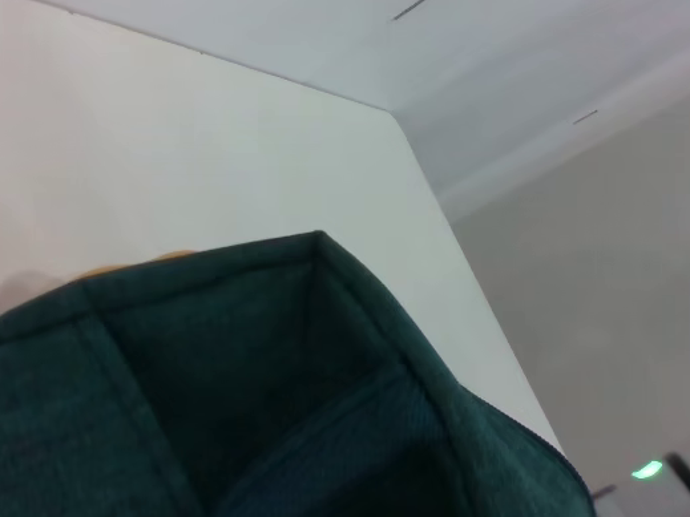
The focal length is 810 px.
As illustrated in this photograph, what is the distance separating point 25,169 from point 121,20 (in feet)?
0.565

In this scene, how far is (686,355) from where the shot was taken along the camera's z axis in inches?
65.85

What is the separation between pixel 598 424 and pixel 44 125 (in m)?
1.544

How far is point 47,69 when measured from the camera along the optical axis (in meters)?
0.454

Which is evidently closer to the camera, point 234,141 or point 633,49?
point 234,141

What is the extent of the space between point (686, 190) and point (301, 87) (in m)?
1.136

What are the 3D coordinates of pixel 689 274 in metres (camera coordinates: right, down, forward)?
(0.684, 0.032, 1.655)

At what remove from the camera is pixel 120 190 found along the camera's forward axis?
0.460 m

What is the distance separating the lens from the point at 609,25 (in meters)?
0.977

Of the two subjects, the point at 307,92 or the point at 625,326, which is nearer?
the point at 307,92

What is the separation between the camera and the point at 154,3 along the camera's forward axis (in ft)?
1.737

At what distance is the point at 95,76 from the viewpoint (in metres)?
0.490

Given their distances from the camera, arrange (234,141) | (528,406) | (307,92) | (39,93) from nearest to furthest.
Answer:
(39,93) < (234,141) < (307,92) < (528,406)

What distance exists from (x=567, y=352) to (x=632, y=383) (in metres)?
0.140

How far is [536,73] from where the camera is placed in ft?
3.411

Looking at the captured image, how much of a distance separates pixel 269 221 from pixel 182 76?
0.121 metres

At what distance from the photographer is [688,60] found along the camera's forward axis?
1.325 metres

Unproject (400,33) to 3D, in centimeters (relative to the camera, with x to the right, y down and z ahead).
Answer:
(5.1, -20.5, 74.5)

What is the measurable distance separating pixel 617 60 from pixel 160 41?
2.522 ft

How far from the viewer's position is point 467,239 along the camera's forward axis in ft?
5.832

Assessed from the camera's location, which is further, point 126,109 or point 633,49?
point 633,49

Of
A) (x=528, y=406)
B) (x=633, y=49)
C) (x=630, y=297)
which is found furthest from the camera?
(x=630, y=297)

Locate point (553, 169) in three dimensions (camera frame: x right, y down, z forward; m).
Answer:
(0.433, -0.185, 1.710)
